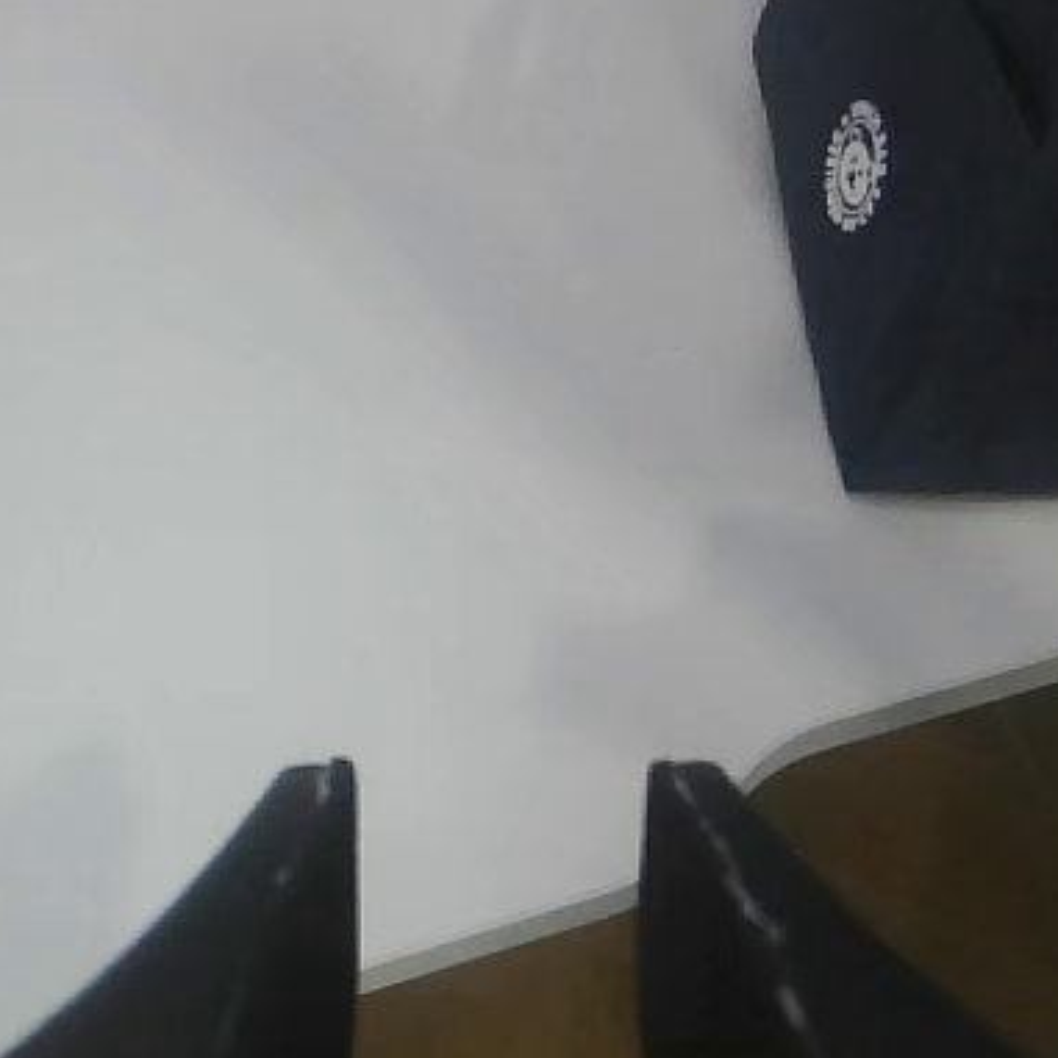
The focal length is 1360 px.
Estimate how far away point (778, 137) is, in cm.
43.7
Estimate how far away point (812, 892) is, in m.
0.09
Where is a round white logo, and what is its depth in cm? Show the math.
Pixel: (859, 143)
Edge pixels: (856, 101), (856, 229)
Size in pixels = 229 - 101 = 128 px
Physical size ≈ 3.3 cm
Depth = focal length · physical size / size in pixels = 1360 · 3.3 / 128 = 35.1 cm
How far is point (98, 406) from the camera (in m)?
0.41
